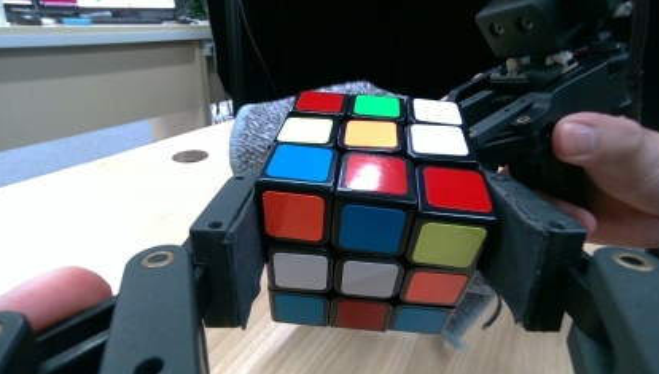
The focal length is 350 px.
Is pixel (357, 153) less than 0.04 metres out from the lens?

No.

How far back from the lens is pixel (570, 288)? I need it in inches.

2.7

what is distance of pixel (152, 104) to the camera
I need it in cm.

167.0

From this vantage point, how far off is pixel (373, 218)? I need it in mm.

86

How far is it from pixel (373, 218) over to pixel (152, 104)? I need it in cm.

185.5

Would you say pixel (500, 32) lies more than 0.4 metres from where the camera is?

No.

